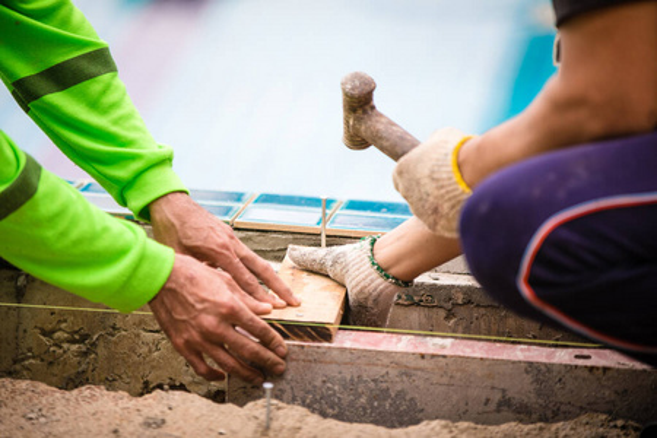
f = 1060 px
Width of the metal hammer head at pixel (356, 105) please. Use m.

Close to 0.04 meters.

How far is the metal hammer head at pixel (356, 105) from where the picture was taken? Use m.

Somewhere near 1.31 meters.

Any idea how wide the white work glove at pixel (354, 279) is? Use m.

It's about 0.11 meters across.

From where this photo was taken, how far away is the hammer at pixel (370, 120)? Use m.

I'd say 1.31 meters.

